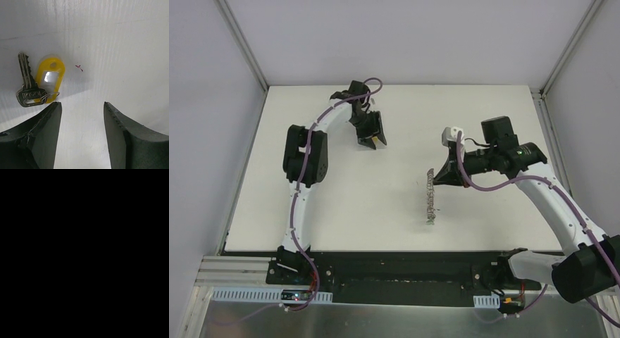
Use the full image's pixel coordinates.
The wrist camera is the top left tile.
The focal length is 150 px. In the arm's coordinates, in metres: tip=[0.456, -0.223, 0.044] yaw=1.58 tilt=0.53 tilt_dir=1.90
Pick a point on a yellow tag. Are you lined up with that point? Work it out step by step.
Yellow tag: at (49, 75)
Going straight down, the gripper lands at: (73, 92)
Error right in the image ~ -0.021 m
Error up in the image ~ 0.031 m
Image right, in the arm's axes = (cos(yaw), sin(yaw)) = (cos(1.58), sin(1.58)) = (-0.009, 1.000)
Image up, in the arm's axes = (-sin(yaw), cos(yaw)) = (-1.000, -0.009)
Move = error right * image right + error up * image up = -0.021 * (-0.009, 1.000) + 0.031 * (-1.000, -0.009) = (-0.031, -0.021) m
Target = tip + move = (0.456, -0.223) + (-0.031, -0.021) = (0.425, -0.244) m
Length of the move = sqrt((-0.031)**2 + (-0.021)**2) = 0.037 m
Lined up (within 0.02 m)? 0.037 >= 0.02, so no
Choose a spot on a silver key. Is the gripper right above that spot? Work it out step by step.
Silver key: at (26, 85)
Going straight down, the gripper lands at: (73, 92)
Error right in the image ~ -0.042 m
Error up in the image ~ 0.028 m
Image right, in the arm's axes = (cos(yaw), sin(yaw)) = (cos(1.58), sin(1.58)) = (-0.009, 1.000)
Image up, in the arm's axes = (-sin(yaw), cos(yaw)) = (-1.000, -0.009)
Move = error right * image right + error up * image up = -0.042 * (-0.009, 1.000) + 0.028 * (-1.000, -0.009) = (-0.028, -0.042) m
Target = tip + move = (0.456, -0.223) + (-0.028, -0.042) = (0.428, -0.265) m
Length of the move = sqrt((-0.028)**2 + (-0.042)**2) = 0.050 m
Lined up (within 0.02 m)? 0.050 >= 0.02, so no
